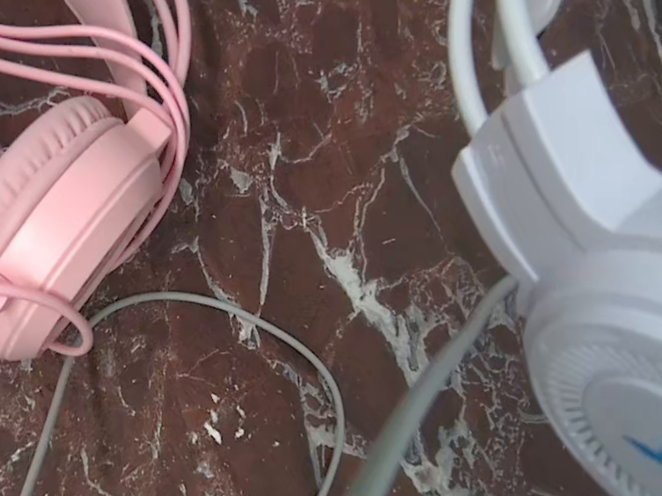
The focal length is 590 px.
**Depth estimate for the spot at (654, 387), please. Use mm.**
~155mm.

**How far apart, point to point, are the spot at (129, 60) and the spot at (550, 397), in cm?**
~18.5cm.

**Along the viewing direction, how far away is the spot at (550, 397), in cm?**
~18.9cm.

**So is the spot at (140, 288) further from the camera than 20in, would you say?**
No.

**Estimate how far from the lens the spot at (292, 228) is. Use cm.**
~33.6cm.

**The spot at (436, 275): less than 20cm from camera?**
No.

